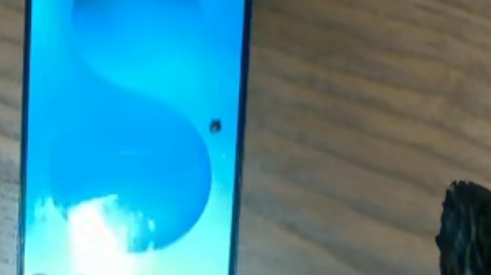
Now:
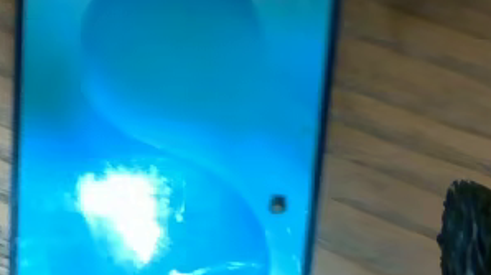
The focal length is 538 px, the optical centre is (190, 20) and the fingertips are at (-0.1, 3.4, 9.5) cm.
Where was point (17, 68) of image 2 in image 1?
[26, 38]
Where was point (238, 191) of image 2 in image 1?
[187, 119]
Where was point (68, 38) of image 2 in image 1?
[65, 14]
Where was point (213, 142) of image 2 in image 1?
[168, 84]
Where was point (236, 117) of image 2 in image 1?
[184, 65]
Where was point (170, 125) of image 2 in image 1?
[138, 74]
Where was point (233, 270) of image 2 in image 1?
[183, 181]
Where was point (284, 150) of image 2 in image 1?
[217, 87]
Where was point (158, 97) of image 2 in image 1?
[130, 54]
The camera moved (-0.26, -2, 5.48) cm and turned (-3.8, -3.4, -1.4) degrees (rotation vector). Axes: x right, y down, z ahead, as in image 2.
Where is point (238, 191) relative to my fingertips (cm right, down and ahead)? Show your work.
Same point in image 1: (187, 119)
Lens distortion: small
Corrected for the turn = (187, 119) rotated by (3.8, 3.4, 1.4) degrees = (217, 83)
Shift in y = 83 - 191 = -108 px
Pixels from centre = 83 - 20 = 63 px
Depth = (focal length * move down - pixels from centre * move ahead) / shift = (538 * (-2) - 63 * 5.48) / (-108) = (-1076 - 345.24) / (-108) = -1421.24 / (-108) = 13.2 cm
Right of the camera = (x - centre x) * depth / focal length = (238 - 190) * 13.2 / 538 = 1.2 cm
Down from the camera = (y - centre y) * depth / focal length = (191 - 20) * 13.2 / 538 = 4.2 cm
From the fingertips = (right, down, depth) - fingertips = (1.2, 4.2, 13.2) - (-0.1, 3.4, 9.5) = (1.3, 0.8, 3.7) cm
Between the fingers? no
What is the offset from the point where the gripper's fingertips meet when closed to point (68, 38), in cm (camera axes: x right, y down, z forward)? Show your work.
Same point in image 1: (65, 14)
Lens distortion: small
Corrected for the turn = (65, 14) rotated by (3.8, 3.4, 1.4) degrees = (99, -24)
Shift in y = -24 - 38 = -62 px
Pixels from centre = -24 - 20 = -44 px
Depth = (focal length * move down - pixels from centre * move ahead) / shift = (538 * (-2) - (-44) * 5.48) / (-62) = (-1076 - (-241.12)) / (-62) = -834.88 / (-62) = 13.5 cm
Right of the camera = (x - centre x) * depth / focal length = (68 - 190) * 13.5 / 538 = -3.1 cm
Down from the camera = (y - centre y) * depth / focal length = (38 - 20) * 13.5 / 538 = 0.5 cm
From the fingertips = (right, down, depth) - fingertips = (-3.1, 0.5, 13.5) - (-0.1, 3.4, 9.5) = (-3.0, -2.9, 4.0) cm
Between the fingers? no
